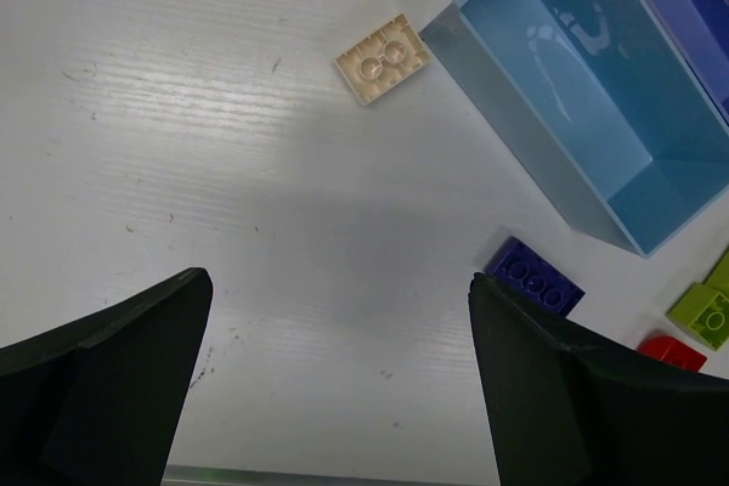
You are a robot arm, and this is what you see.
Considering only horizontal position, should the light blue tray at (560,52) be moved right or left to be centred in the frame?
left
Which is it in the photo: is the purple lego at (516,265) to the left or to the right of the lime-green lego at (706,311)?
left
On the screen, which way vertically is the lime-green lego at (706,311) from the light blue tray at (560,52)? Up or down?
down
